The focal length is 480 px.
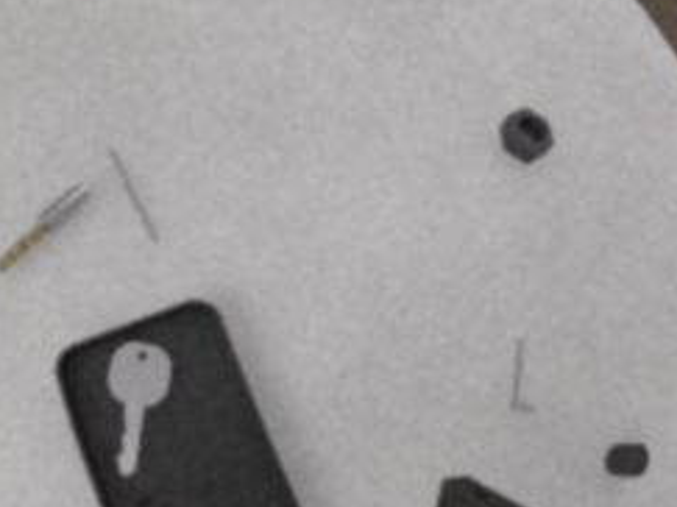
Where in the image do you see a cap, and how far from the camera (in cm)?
(628, 461), 18.2 cm

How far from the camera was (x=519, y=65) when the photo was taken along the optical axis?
27.4cm

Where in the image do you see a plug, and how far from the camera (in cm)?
[48, 224], 18.6 cm

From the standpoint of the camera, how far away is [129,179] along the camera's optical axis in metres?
0.207

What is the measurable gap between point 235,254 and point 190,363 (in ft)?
0.166

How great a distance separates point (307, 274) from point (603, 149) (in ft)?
0.647

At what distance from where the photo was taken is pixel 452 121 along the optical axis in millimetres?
248

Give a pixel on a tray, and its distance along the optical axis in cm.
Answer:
(193, 452), 17.1 cm

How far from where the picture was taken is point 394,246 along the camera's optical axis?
0.217m

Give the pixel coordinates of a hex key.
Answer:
(516,383)

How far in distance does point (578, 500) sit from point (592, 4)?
0.350m

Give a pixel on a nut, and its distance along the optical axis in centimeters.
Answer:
[530, 129], 24.9 centimeters

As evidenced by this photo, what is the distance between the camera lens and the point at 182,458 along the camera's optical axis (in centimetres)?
16.9

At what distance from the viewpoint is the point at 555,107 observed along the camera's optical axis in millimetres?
266

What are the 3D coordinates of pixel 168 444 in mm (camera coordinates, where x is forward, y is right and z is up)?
(170, -65, -75)

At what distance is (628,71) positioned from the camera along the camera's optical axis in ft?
0.970

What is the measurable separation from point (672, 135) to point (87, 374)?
14.97 inches

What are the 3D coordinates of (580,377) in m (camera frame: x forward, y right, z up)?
(0.209, 0.118, -0.058)

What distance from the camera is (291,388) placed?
0.619 feet
